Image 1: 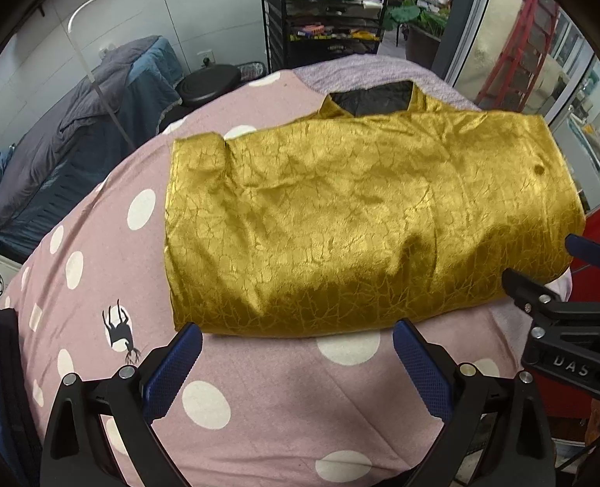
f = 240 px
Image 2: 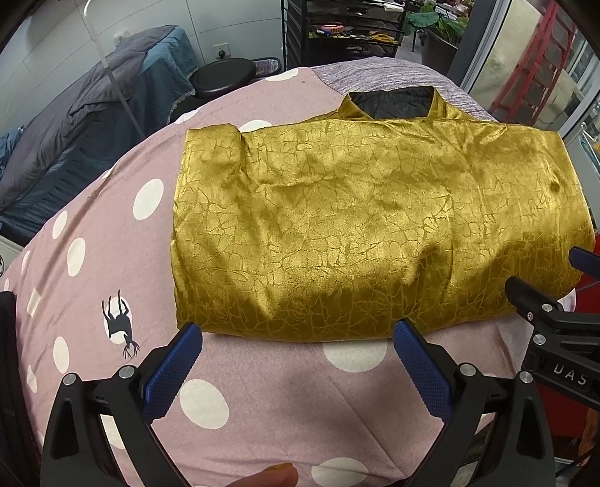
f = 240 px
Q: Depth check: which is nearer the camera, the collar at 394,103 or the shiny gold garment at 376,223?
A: Should be the shiny gold garment.
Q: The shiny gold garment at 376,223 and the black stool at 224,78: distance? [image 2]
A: About 1039 millimeters.
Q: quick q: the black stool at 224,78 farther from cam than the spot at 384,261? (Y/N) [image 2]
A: Y
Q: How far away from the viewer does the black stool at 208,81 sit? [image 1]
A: Depth: 856 millimeters.
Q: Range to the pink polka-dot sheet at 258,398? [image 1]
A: It's roughly 239 millimeters from the lens.
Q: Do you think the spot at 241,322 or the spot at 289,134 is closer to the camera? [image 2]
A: The spot at 241,322, I think.
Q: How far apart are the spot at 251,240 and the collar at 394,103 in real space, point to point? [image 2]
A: Close to 295 millimeters.
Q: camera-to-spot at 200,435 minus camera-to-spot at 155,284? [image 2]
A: -77 millimeters.
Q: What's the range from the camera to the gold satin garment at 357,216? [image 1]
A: About 205 millimeters from the camera.
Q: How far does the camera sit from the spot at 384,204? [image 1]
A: Its depth is about 205 millimeters.
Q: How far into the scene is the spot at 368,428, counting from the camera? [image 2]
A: Depth: 207 millimeters.
